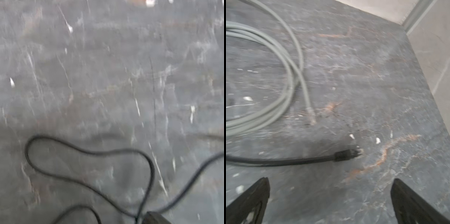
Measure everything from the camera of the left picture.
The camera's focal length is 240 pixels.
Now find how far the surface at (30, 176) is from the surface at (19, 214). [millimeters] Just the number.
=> 19
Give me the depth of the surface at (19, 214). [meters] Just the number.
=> 0.126
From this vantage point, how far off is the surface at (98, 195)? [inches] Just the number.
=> 5.5
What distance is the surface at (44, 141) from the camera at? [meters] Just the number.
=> 0.140
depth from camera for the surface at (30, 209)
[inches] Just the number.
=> 5.1
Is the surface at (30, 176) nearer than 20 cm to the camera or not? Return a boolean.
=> true
